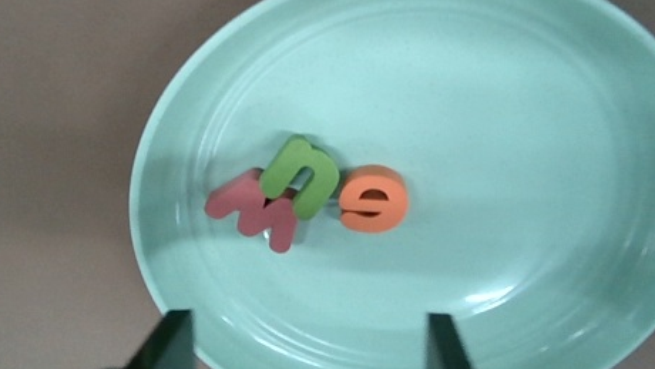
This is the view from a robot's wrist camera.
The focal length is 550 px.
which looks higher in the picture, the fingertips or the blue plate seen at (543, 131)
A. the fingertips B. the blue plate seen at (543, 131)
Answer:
B. the blue plate seen at (543, 131)
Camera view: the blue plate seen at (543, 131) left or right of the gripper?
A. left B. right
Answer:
B. right
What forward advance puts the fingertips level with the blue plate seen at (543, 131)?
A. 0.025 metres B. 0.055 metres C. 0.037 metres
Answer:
C. 0.037 metres
